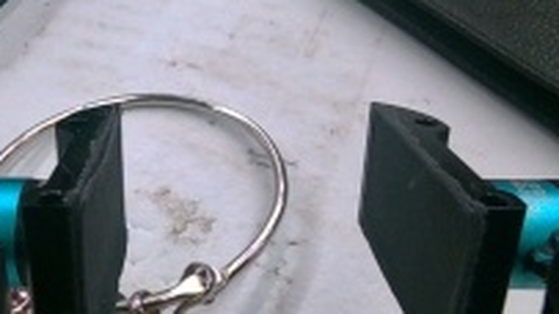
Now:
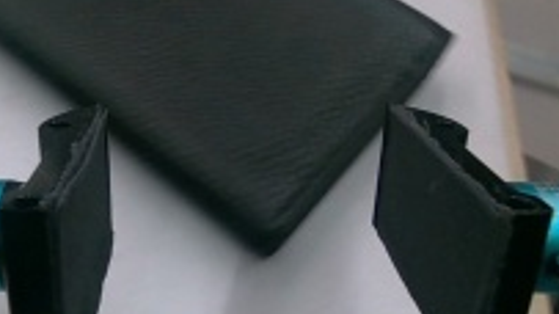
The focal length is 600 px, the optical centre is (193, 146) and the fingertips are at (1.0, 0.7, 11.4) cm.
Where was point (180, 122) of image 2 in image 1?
[536, 55]
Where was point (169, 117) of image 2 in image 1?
[527, 51]
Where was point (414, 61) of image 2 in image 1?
out of view
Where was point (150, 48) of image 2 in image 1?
[503, 1]
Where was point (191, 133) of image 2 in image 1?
[546, 63]
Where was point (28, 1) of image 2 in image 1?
out of view
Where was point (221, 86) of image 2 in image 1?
out of view
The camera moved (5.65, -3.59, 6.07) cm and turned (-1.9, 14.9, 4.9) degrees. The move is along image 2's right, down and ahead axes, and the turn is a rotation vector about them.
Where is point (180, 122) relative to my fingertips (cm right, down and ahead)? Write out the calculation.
Same point in image 1: (536, 55)
Lens distortion: small
Without the rotation = (536, 55) rotated by (1.9, -14.9, -4.9) degrees = (345, 25)
Parallax in x = 345 - 180 = 165 px
Pixels from centre = 345 - 193 = 152 px
Depth = (focal length * move right - pixels from centre * move ahead) / parallax = (600 * 5.65 - 152 * 6.07) / 165 = (3390 - 922.64) / 165 = 2467.36 / 165 = 15.0 cm
Right of the camera = (x - centre x) * depth / focal length = (180 - 193) * 15.0 / 600 = -0.3 cm
Down from the camera = (y - centre y) * depth / focal length = (122 - 146) * 15.0 / 600 = -0.6 cm
Offset = (right, down, depth) - fingertips = (-0.3, -0.6, 15.0) - (1.0, 0.7, 11.4) = (-1.3, -1.3, 3.6) cm
Between the fingers? no
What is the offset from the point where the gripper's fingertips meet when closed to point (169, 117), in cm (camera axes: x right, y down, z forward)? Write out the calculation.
Same point in image 1: (527, 51)
Lens distortion: small
Without the rotation = (527, 51) rotated by (1.9, -14.9, -4.9) degrees = (337, 21)
Parallax in x = 337 - 169 = 168 px
Pixels from centre = 337 - 193 = 144 px
Depth = (focal length * move right - pixels from centre * move ahead) / parallax = (600 * 5.65 - 144 * 6.07) / 168 = (3390 - 874.08) / 168 = 2515.92 / 168 = 15.0 cm
Right of the camera = (x - centre x) * depth / focal length = (169 - 193) * 15.0 / 600 = -0.6 cm
Down from the camera = (y - centre y) * depth / focal length = (117 - 146) * 15.0 / 600 = -0.7 cm
Offset = (right, down, depth) - fingertips = (-0.6, -0.7, 15.0) - (1.0, 0.7, 11.4) = (-1.6, -1.4, 3.6) cm
Between the fingers? no
